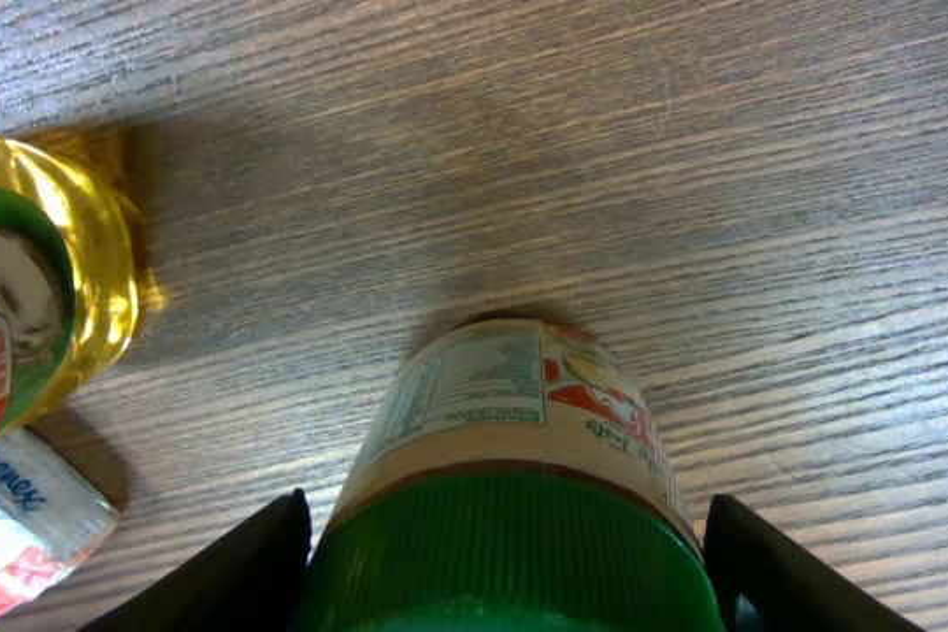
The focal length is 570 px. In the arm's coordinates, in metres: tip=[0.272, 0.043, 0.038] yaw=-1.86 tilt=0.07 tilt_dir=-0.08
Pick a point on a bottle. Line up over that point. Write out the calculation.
Bottle: pixel (44, 309)
Going straight down, the gripper lands at: (509, 379)
Offset right in the picture ≈ -0.090 m
Offset up in the picture ≈ 0.029 m
Picture right, in the arm's axes = (cos(yaw), sin(yaw)) = (cos(-1.86), sin(-1.86)) = (-0.285, -0.958)
Picture up, in the arm's axes = (-sin(yaw), cos(yaw)) = (0.958, -0.285)
Move = offset right × picture right + offset up × picture up = -0.090 × (-0.285, -0.958) + 0.029 × (0.958, -0.285) = (0.053, 0.078) m
Target = tip + move = (0.272, 0.043) + (0.053, 0.078) = (0.325, 0.121) m
Length of the move = √(0.053² + 0.078²) = 0.094 m
Lined up before moving (within 0.02 m)? 0.094 ≥ 0.02, so no
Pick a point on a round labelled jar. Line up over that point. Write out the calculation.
Round labelled jar: pixel (508, 527)
Going straight down, the gripper lands at: (509, 379)
Offset right in the picture ≈ 0.002 m
Offset up in the picture ≈ 0.018 m, after correcting for the viewing angle (in raw pixels, the point is below the landing spot)
Picture right, in the arm's axes = (cos(yaw), sin(yaw)) = (cos(-1.86), sin(-1.86)) = (-0.285, -0.958)
Picture up, in the arm's axes = (-sin(yaw), cos(yaw)) = (0.958, -0.285)
Move = offset right × picture right + offset up × picture up = 0.002 × (-0.285, -0.958) + 0.018 × (0.958, -0.285) = (0.017, -0.007) m
Target = tip + move = (0.272, 0.043) + (0.017, -0.007) = (0.289, 0.036) m
Length of the move = √(0.017² + (-0.007)²) = 0.018 m
Lined up before moving (within 0.02 m)? 0.018 < 0.02, so yes
